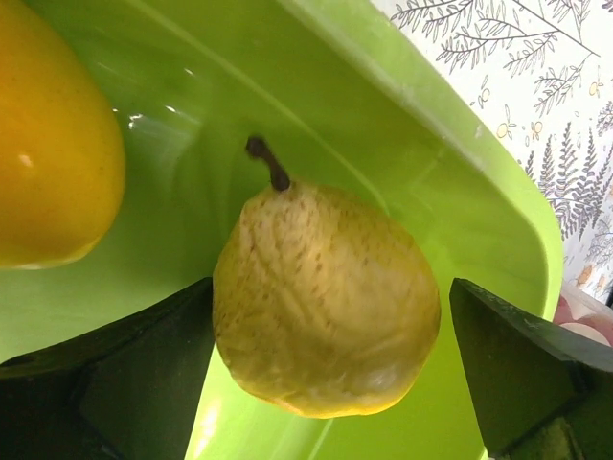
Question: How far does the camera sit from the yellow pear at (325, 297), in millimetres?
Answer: 105

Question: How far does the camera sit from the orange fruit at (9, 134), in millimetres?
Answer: 71

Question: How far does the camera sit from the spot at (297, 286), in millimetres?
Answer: 106

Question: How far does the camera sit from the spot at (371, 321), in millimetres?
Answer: 106

